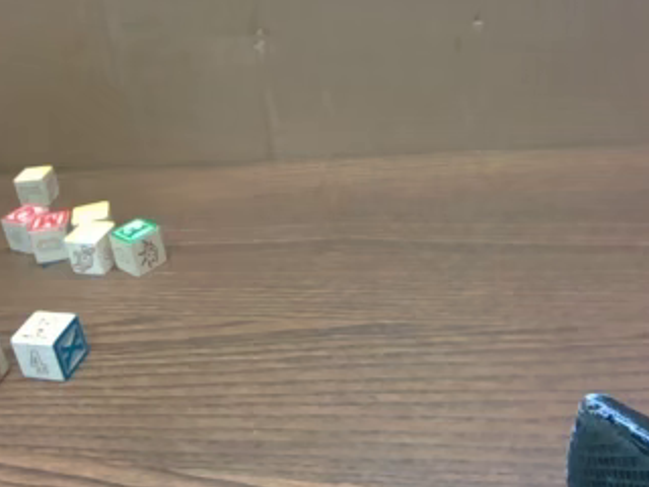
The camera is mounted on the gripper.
> How broad is the cube @ [138, 238]?
0.038 m, roughly.
